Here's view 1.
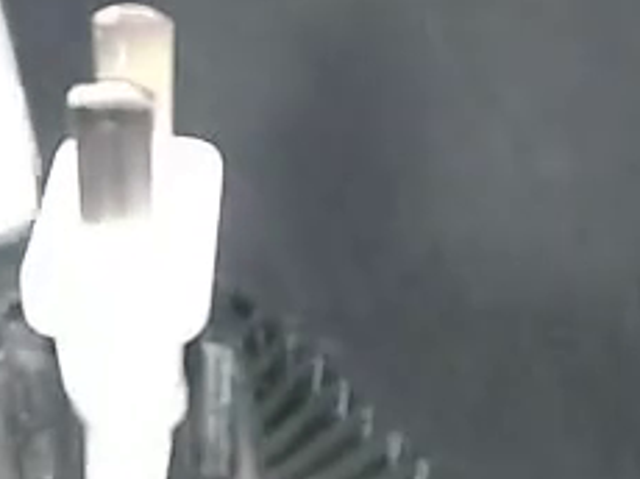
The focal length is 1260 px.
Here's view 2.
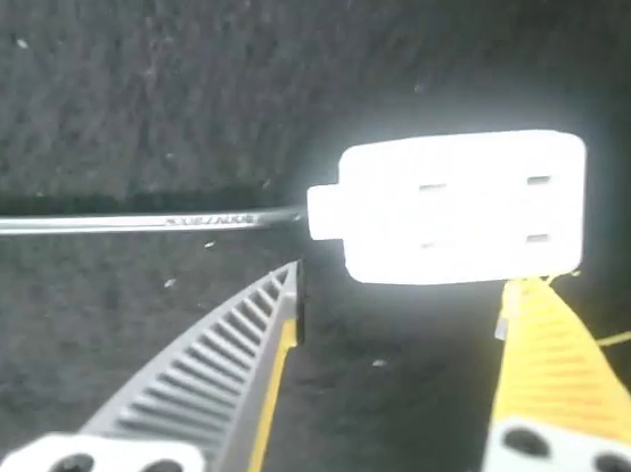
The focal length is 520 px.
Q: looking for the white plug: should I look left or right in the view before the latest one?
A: left
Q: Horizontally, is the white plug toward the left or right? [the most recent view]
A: right
